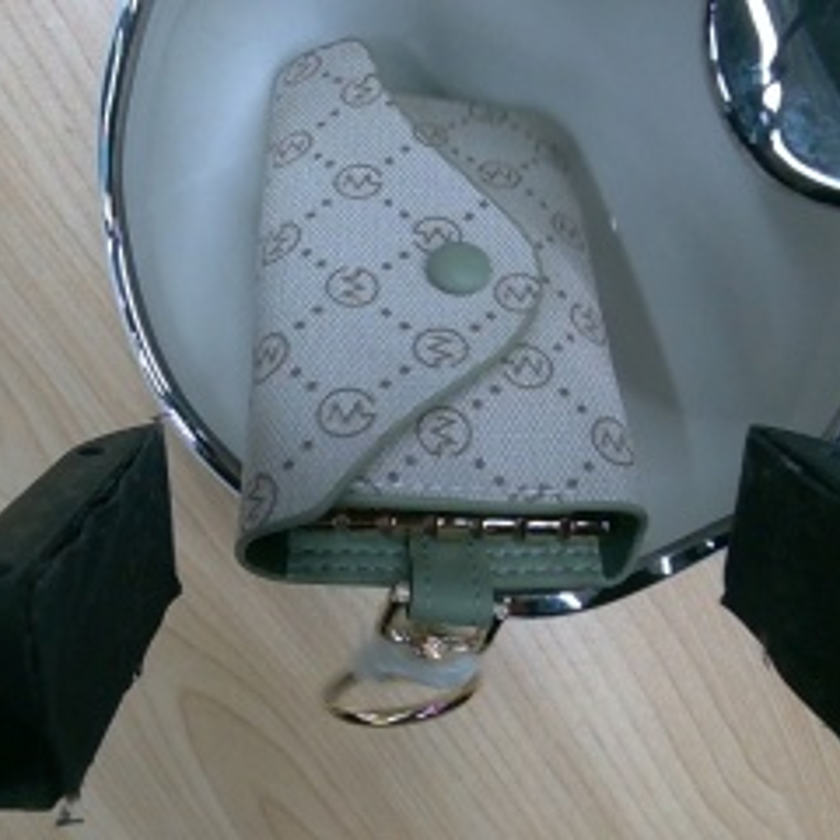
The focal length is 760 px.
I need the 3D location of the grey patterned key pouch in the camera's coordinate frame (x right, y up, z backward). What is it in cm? (0.8, -0.6, -11.3)
